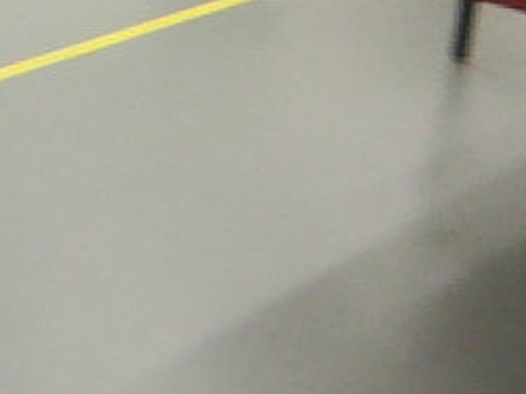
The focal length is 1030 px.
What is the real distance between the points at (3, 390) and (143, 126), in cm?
83.7
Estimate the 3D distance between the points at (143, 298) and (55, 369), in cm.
21.0
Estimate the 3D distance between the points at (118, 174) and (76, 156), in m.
0.124
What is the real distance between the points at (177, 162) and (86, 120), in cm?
25.1
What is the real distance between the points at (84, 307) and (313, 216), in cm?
46.7
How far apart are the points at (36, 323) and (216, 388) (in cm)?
29.9
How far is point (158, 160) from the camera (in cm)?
202.2
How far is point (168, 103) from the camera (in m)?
2.318
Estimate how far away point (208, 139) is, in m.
2.078
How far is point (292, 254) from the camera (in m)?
1.699
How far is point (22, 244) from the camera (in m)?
1.765
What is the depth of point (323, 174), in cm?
192.7
